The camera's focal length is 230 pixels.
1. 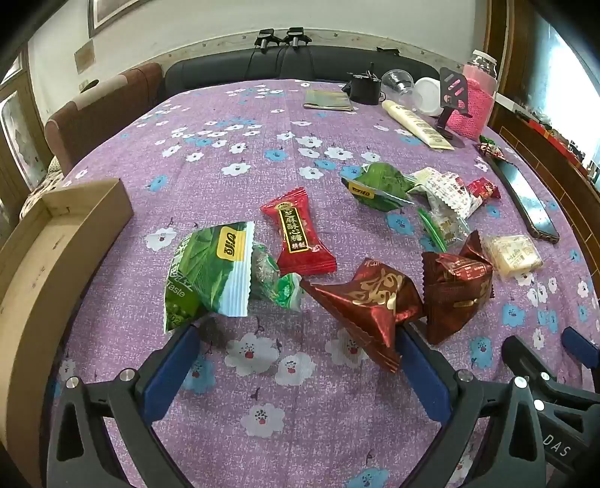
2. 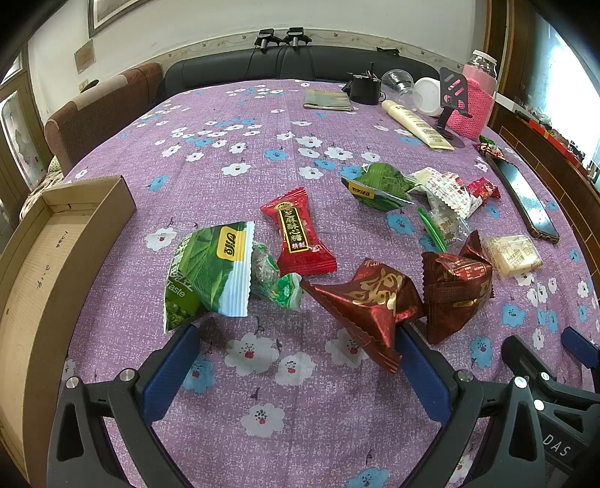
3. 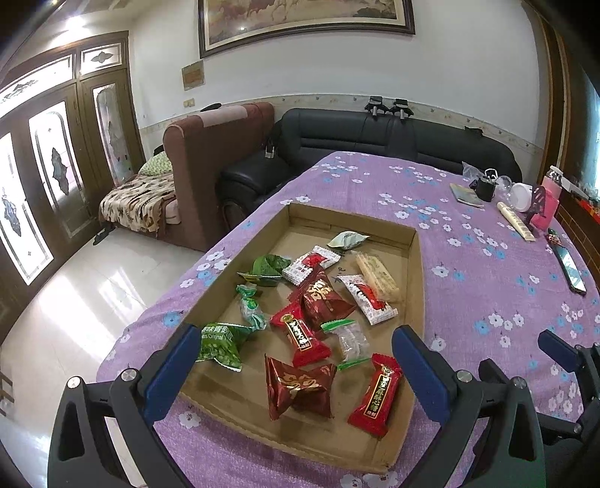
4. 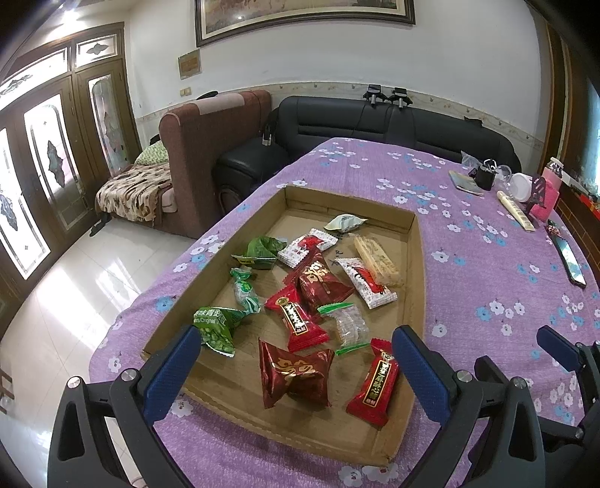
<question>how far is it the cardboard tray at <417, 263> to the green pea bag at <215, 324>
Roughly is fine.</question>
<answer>Roughly 8 inches</answer>
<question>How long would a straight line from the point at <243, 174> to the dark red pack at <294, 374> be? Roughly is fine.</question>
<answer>Roughly 49 inches</answer>
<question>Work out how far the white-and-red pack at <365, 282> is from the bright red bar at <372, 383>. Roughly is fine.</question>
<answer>Roughly 4 inches</answer>
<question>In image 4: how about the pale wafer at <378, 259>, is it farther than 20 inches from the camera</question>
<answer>No</answer>
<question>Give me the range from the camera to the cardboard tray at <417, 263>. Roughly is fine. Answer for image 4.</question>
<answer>Roughly 9 inches</answer>
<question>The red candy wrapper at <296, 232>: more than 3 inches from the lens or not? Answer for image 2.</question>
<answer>Yes</answer>
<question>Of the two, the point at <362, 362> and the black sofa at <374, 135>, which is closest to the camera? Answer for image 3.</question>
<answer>The point at <362, 362></answer>
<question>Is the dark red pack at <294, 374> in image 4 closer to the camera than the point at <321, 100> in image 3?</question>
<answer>Yes</answer>
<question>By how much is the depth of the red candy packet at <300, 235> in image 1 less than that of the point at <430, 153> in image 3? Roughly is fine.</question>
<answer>41 inches</answer>
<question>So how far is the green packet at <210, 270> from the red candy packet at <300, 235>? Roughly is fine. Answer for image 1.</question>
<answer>Roughly 2 inches</answer>
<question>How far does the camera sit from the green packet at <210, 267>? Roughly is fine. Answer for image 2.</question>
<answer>Roughly 4 inches</answer>
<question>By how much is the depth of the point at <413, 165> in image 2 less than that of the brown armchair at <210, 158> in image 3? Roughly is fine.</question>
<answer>39 inches</answer>
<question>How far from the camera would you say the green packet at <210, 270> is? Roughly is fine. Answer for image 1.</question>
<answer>Roughly 4 inches</answer>
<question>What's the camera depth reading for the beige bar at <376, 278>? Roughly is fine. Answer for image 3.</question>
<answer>Roughly 10 inches</answer>
